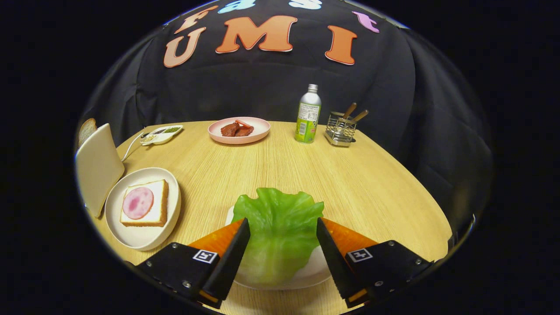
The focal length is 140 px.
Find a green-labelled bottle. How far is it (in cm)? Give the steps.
Pixel: (308, 114)
Opposite edges: (298, 111), (319, 115)
Size in pixels = √((319 − 298)² + (115 − 111)²) = 21 px
Real size ≈ 5.9 cm
Distance from the camera = focal length × real size / size in pixels = 140 × 5.9 / 21 = 39.3 cm
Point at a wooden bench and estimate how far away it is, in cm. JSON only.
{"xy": [306, 175], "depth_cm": 29.4}
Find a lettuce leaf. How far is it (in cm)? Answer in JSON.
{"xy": [278, 232], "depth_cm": 15.1}
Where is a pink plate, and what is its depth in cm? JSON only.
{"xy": [239, 140], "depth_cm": 37.0}
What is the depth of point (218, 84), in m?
0.55
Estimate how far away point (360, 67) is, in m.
0.48
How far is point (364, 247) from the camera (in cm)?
7.6
